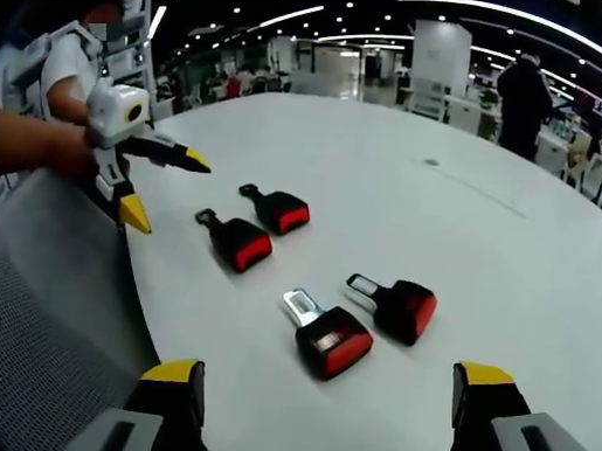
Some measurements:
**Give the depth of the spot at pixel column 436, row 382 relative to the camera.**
The depth is 0.157 m.

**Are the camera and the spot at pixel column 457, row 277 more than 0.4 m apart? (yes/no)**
No.

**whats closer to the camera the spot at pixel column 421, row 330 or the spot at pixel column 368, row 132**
The nearer one is the spot at pixel column 421, row 330.

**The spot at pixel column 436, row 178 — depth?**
Its depth is about 0.460 m.

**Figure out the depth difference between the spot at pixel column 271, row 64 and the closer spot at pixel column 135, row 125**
4.541 m behind.

